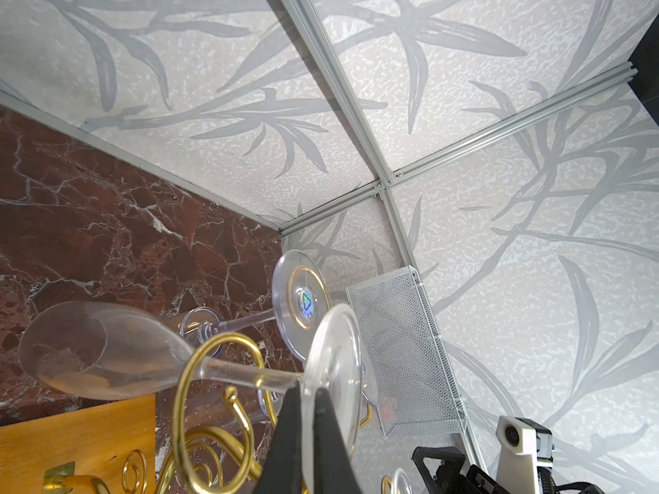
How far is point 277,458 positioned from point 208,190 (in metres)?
0.711

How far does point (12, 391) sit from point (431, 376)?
73.0 cm

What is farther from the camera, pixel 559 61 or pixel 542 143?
pixel 542 143

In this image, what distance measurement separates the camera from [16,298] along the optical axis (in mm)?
290

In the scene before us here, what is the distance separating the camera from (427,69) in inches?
21.45

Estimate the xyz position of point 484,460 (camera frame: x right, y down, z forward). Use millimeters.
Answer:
(353, 459, 667)

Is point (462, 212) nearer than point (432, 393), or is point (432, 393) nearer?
point (432, 393)

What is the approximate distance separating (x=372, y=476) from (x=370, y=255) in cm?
55.7

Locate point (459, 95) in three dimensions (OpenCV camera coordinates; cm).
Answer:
(28.2, -31.1, 63.2)

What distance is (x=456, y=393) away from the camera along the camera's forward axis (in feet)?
2.207

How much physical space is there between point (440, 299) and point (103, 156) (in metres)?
0.799

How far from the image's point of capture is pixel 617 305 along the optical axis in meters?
0.632

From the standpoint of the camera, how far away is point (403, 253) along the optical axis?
2.657 ft

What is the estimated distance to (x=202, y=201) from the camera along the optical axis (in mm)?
623

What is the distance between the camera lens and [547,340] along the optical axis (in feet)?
2.183

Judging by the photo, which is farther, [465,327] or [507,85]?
[465,327]

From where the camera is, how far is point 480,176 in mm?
782

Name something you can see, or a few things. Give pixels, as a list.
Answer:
- hanging clear plastic-looking wine glass (107, 346)
